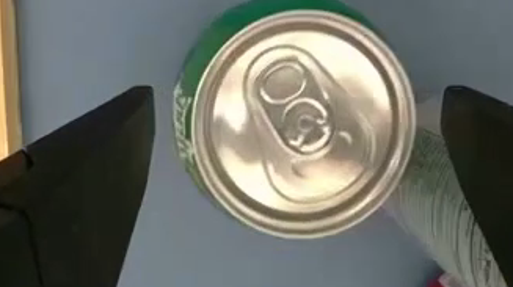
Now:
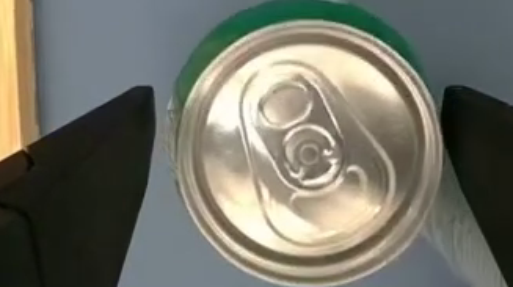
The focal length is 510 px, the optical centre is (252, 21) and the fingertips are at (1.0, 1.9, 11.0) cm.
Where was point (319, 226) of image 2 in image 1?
[313, 185]
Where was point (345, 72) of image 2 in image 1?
[333, 55]
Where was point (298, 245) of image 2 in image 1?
[295, 203]
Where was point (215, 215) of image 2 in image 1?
[223, 181]
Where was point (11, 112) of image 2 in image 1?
out of view
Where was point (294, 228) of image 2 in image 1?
[292, 188]
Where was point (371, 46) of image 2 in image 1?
[354, 32]
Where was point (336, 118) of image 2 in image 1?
[326, 93]
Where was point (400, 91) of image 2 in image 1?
[379, 70]
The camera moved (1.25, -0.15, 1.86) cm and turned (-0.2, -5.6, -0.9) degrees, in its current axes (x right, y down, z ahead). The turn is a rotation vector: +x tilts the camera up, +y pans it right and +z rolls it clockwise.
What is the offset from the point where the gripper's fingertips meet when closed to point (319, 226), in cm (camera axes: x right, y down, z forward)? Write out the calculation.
Match in image 1: (313, 185)
Lens distortion: small
Corrected for the turn = (313, 185) rotated by (0.2, 5.6, 0.9) degrees = (362, 187)
Disparity in x = 362 - 319 = 43 px
Pixels from centre = 362 - 252 = 110 px
Depth = (focal length * move right - pixels from centre * move ahead) / disparity = (510 * 1.25 - 110 * 1.86) / 43 = (637.5 - 204.6) / 43 = 432.9 / 43 = 10.1 cm
Right of the camera = (x - centre x) * depth / focal length = (319 - 252) * 10.1 / 510 = 1.3 cm
Down from the camera = (y - centre y) * depth / focal length = (226 - 21) * 10.1 / 510 = 4.1 cm
Offset = (right, down, depth) - fingertips = (1.3, 4.1, 10.1) - (1.0, 1.9, 11.0) = (0.3, 2.2, -0.9) cm
Between the fingers? maybe
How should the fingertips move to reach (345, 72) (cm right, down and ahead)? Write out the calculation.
Match in image 1: (333, 55)
Lens distortion: small
Corrected for the turn = (333, 55) rotated by (0.2, 5.6, 0.9) degrees = (385, 56)
Disparity in x = 385 - 345 = 40 px
Pixels from centre = 385 - 252 = 133 px
Depth = (focal length * move right - pixels from centre * move ahead) / disparity = (510 * 1.25 - 133 * 1.86) / 40 = (637.5 - 247.38) / 40 = 390.12 / 40 = 9.8 cm
Right of the camera = (x - centre x) * depth / focal length = (345 - 252) * 9.8 / 510 = 1.8 cm
Down from the camera = (y - centre y) * depth / focal length = (72 - 21) * 9.8 / 510 = 1.0 cm
Offset = (right, down, depth) - fingertips = (1.8, 1.0, 9.8) - (1.0, 1.9, 11.0) = (0.8, -0.9, -1.2) cm
Between the fingers? maybe
